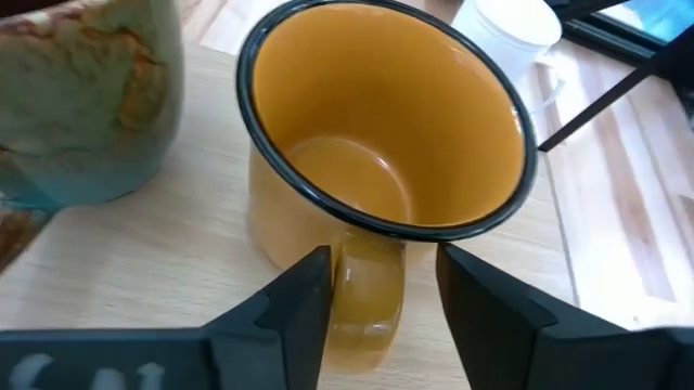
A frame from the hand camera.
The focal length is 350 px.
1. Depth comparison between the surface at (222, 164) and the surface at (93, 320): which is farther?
the surface at (222, 164)
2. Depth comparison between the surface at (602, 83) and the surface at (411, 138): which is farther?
the surface at (602, 83)
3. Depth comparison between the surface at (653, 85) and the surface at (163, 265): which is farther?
the surface at (653, 85)
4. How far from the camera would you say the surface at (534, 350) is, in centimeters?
~5.8 cm
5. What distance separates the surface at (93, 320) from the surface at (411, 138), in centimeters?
~17.0 cm
